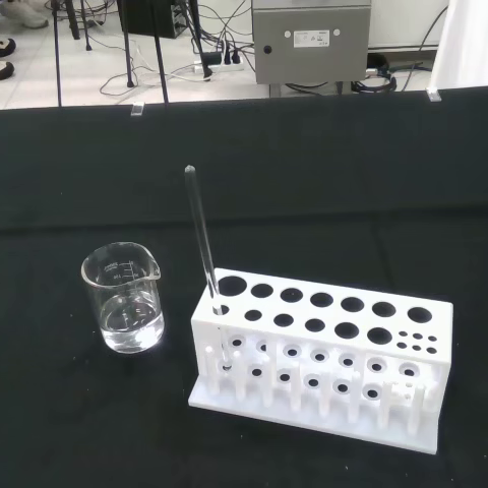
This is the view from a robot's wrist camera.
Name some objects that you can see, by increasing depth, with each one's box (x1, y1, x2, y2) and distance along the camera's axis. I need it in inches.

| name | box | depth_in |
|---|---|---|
| glass stirring rod | [185, 165, 230, 365] | 18.0 |
| white test tube rack | [189, 269, 452, 453] | 21.2 |
| glass beaker | [81, 242, 165, 354] | 25.6 |
| gray metal box | [252, 0, 371, 84] | 93.0 |
| power strip | [194, 57, 244, 73] | 110.8 |

